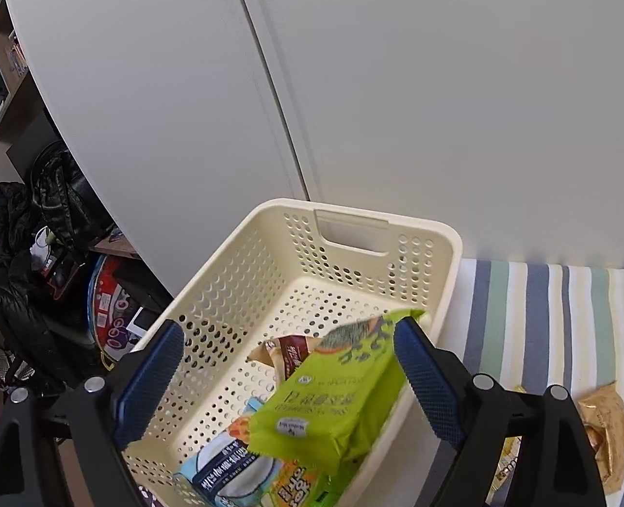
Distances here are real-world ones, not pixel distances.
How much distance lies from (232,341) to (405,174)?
9.56 inches

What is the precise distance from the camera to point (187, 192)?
39.4 cm

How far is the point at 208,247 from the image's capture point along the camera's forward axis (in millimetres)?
481

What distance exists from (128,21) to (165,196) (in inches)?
10.68

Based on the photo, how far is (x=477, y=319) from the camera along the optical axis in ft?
0.871

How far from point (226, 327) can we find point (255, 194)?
16.4cm

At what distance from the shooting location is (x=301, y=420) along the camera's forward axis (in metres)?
0.171

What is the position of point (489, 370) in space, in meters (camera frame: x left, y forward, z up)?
(-0.166, 0.227, -0.110)

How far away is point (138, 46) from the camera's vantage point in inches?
9.15

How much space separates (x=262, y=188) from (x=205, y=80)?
145 millimetres

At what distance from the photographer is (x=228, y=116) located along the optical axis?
28.3cm

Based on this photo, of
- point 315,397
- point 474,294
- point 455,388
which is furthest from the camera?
point 474,294

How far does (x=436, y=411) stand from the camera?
0.255 feet

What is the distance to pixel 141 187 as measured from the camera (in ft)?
1.374

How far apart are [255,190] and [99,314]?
2.668 feet

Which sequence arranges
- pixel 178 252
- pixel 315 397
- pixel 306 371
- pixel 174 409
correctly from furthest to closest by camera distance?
pixel 178 252 → pixel 174 409 → pixel 306 371 → pixel 315 397

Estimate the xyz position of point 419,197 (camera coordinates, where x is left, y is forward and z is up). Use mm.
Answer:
(-110, 286, 56)

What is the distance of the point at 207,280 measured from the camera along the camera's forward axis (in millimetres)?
258

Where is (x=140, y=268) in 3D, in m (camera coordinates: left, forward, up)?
(0.485, 0.750, -0.046)

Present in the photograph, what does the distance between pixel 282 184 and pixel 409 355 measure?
0.267 m

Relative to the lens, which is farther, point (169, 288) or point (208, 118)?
point (169, 288)

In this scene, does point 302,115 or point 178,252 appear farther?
point 178,252

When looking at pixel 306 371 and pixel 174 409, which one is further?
pixel 174 409
